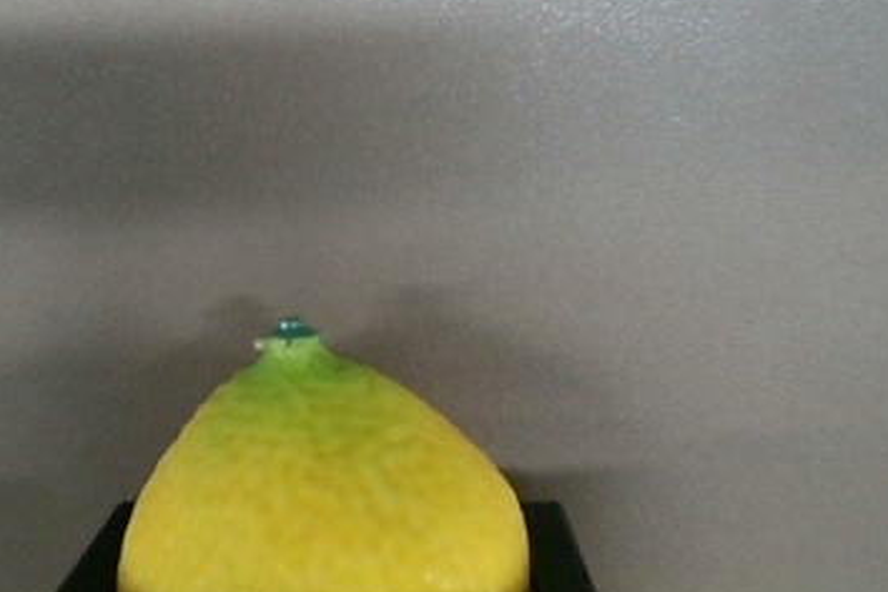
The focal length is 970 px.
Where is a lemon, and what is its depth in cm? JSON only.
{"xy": [324, 553], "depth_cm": 11.4}
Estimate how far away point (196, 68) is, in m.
0.147
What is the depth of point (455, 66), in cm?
14.8
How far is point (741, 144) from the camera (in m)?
0.151
